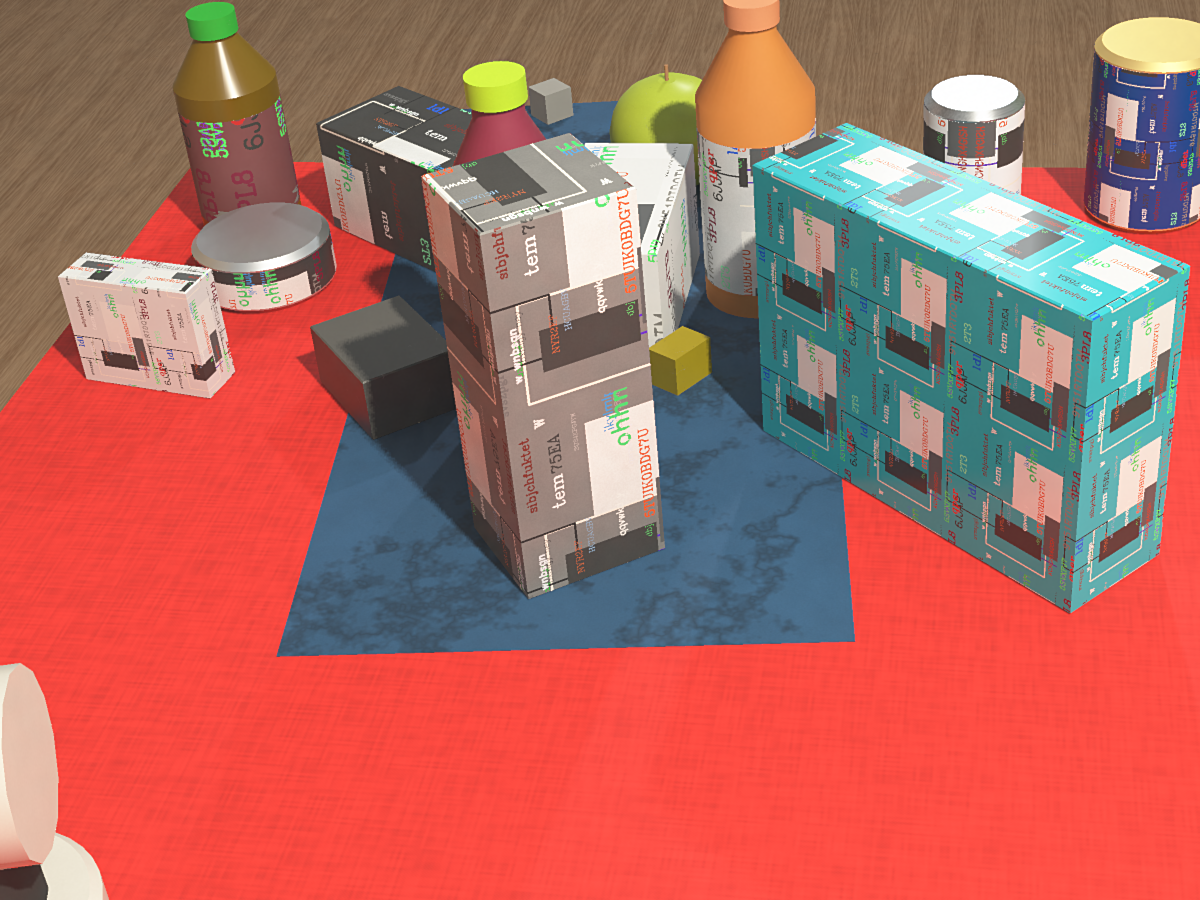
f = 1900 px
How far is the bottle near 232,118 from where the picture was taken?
Maybe 46.2 inches.
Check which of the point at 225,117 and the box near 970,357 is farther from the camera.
The farther one is the point at 225,117.
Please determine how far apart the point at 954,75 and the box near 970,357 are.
approx 90.1 inches
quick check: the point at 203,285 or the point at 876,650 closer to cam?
The point at 876,650 is nearer.
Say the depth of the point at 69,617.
Close to 36.3 inches.
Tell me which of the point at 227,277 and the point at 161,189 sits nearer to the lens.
Should be the point at 227,277.
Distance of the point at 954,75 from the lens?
The point at 954,75 sits about 119.2 inches away.
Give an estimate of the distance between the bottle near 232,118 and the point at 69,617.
About 15.0 inches.
